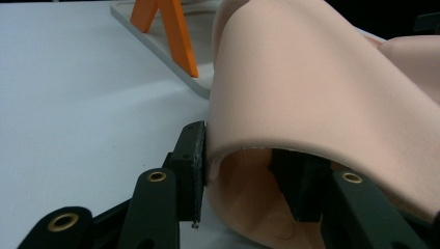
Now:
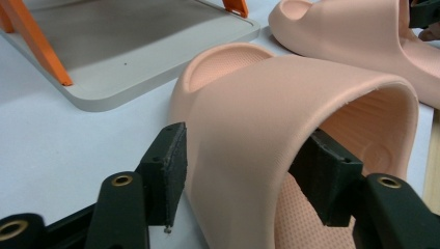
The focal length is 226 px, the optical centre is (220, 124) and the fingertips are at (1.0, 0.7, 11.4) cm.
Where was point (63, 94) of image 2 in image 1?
[187, 84]
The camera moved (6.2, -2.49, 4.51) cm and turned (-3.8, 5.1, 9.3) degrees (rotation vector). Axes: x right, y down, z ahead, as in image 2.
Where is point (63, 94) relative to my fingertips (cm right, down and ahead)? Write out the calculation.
Match in image 1: (187, 84)
Lens distortion: small
Without the rotation = (187, 84) rotated by (3.8, -5.1, -9.3) degrees = (158, 75)
Disparity in x = 158 - 63 = 95 px
Pixels from centre = 158 - 220 = -62 px
Depth = (focal length × move right - pixels from centre × move ahead) / disparity = (226 × 6.2 - (-62) × 4.51) / 95 = (1401.2 - (-279.62)) / 95 = 1680.82 / 95 = 17.7 cm
Right of the camera = (x - centre x) × depth / focal length = (63 - 220) × 17.7 / 226 = -12.3 cm
Down from the camera = (y - centre y) × depth / focal length = (94 - 124) × 17.7 / 226 = -2.3 cm
Offset = (right, down, depth) - fingertips = (-12.3, -2.3, 17.7) - (1.0, 0.7, 11.4) = (-13.3, -3.0, 6.3) cm
Between the fingers? no
